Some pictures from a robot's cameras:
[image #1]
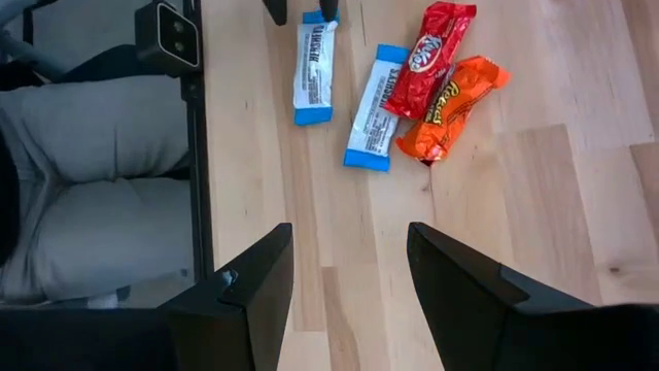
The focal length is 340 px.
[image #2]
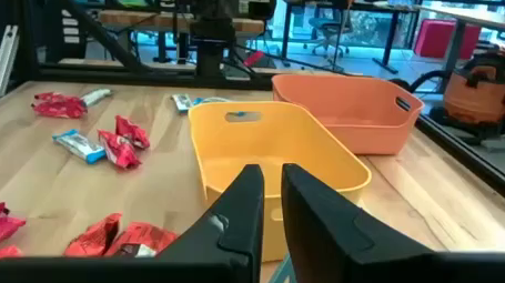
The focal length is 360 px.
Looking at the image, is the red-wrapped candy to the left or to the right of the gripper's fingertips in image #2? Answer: left
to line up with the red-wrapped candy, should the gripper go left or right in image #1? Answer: right
